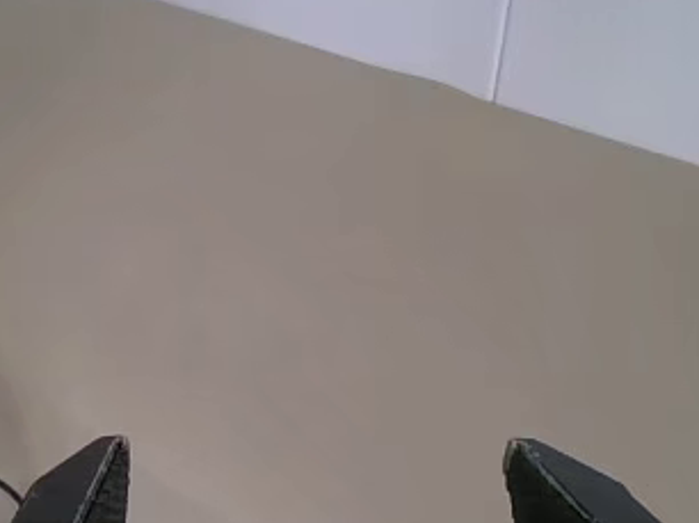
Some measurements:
Between the surface at [521, 108] and the surface at [544, 457], the one lying at greater depth is the surface at [521, 108].
In this image, the depth of the surface at [334, 421] is roughly 41 cm.
The range from the camera to the surface at [69, 496] is 8 cm.
The camera's distance to the surface at [10, 448] comes out to 37 cm.
The distance from the surface at [69, 496] to the surface at [10, 448] is 32 cm.
